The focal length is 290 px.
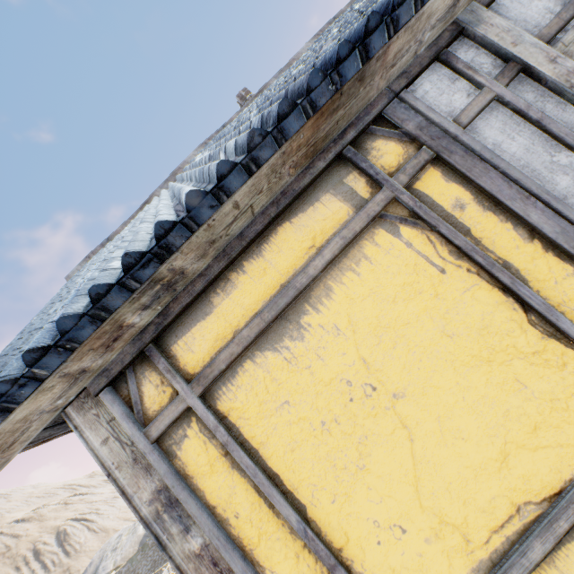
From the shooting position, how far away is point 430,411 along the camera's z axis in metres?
1.59

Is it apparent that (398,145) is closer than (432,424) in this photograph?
No

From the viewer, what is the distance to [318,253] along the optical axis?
5.80 ft

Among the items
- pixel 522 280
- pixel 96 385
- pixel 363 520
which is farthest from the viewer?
pixel 96 385

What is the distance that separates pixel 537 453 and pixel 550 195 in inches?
56.2

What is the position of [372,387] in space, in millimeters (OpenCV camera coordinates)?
(490, 577, 1642)

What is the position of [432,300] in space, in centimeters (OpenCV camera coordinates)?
(85, 8, 168)

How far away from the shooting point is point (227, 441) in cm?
165

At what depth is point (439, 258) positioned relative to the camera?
5.63ft

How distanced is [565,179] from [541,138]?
0.30 m

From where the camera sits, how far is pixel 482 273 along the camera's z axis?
1.67 m

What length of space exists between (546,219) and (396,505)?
181 cm

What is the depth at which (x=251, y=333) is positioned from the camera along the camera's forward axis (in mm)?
1734

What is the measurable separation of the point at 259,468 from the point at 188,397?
0.57m

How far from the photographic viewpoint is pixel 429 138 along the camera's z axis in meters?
1.80

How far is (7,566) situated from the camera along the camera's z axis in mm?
47594

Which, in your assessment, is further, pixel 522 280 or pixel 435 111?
pixel 435 111

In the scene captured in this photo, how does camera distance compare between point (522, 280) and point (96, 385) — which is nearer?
point (522, 280)

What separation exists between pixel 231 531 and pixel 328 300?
1.41 meters

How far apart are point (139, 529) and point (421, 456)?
147ft

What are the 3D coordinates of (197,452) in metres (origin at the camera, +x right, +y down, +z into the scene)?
(-0.53, 0.97, 1.69)

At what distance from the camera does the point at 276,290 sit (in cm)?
179

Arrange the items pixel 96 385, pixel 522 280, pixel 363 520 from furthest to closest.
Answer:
pixel 96 385
pixel 522 280
pixel 363 520
